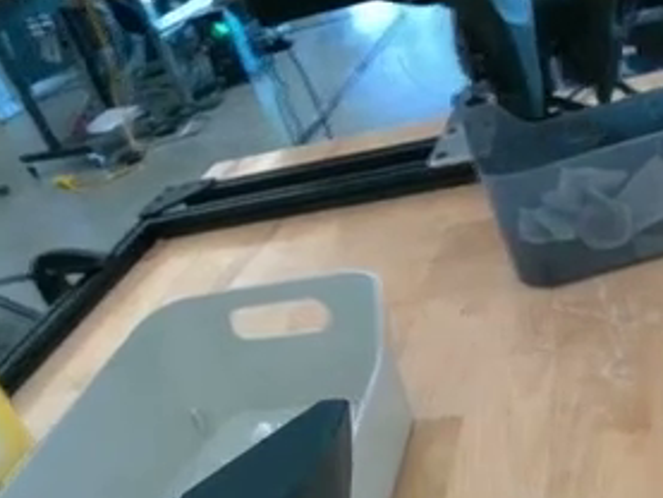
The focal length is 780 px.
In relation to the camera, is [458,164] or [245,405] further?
[458,164]

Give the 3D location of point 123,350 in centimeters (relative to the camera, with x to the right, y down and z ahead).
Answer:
(-10.3, 5.2, 40.5)

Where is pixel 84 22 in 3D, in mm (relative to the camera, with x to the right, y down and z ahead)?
(-1356, -1265, 4634)

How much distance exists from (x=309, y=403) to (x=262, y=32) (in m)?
0.84

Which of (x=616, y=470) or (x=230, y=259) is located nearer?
(x=616, y=470)

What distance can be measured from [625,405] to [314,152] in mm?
511

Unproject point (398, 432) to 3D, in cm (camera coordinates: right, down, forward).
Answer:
(3.3, 8.9, 37.1)

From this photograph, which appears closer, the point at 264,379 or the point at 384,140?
the point at 264,379

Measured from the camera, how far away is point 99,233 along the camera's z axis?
323.6cm

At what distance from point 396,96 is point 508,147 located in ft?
9.03

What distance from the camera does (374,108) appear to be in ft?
10.47

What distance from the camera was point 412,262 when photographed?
0.55 m

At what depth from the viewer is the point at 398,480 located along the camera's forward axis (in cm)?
36.4

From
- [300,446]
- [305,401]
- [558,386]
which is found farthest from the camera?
[305,401]

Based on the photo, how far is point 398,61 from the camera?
371.6 centimetres

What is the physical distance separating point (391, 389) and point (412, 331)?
0.379 feet

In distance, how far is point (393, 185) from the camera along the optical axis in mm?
662

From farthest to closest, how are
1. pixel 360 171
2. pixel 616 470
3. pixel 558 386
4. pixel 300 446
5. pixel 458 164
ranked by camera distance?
pixel 360 171
pixel 458 164
pixel 558 386
pixel 616 470
pixel 300 446

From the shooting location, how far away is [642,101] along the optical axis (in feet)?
1.79

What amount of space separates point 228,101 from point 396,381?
4110 mm

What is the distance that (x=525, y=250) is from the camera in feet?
1.49

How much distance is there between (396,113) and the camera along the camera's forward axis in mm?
3046

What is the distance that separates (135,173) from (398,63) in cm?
132.8
